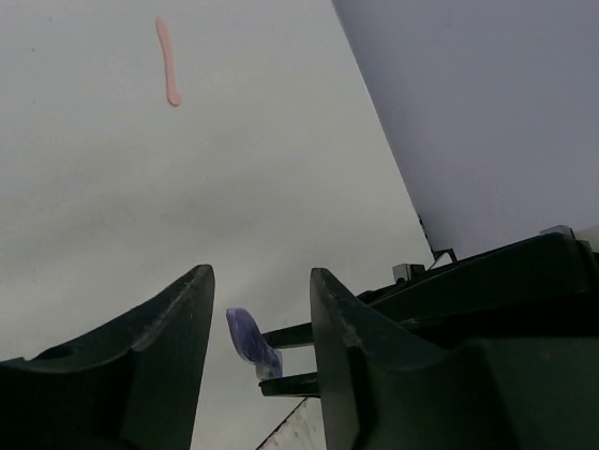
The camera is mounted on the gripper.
[request] What depth would a depth sensor at the camera report for pixel (395, 76)? Reply in plain English.
[reply] It's 75.1 cm away.
[request] the depth at pixel (354, 231)? Reply in plain English.
[reply] Roughly 62.8 cm from the viewpoint.
[request] Is it pixel (99, 309) or pixel (148, 159) that's closer to the camera? Reply in plain English.
[reply] The nearer one is pixel (99, 309).
[request] How far into the scene is pixel (123, 123), counting from the camera? Reply in plain English.
[reply] 40.8 cm.
[request] what depth is pixel (134, 74) at
Reply in plain English.
[reply] I'd say 42.7 cm.
[request] If you stretched a string from pixel (99, 309) straight to pixel (395, 76), how long would it be? Reply in plain English.
[reply] approx 62.3 cm
